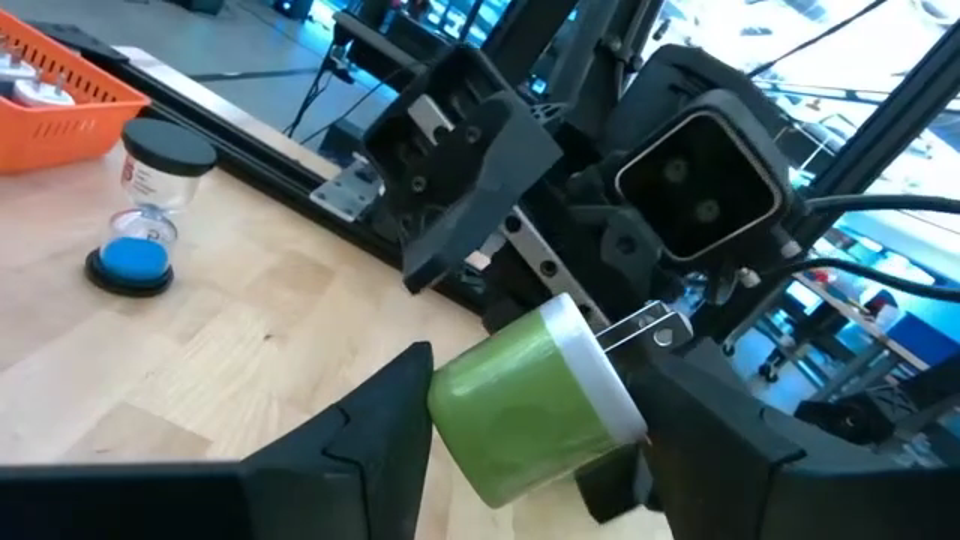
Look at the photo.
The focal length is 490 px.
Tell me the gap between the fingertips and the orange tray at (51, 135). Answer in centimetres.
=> approx. 38.3 cm
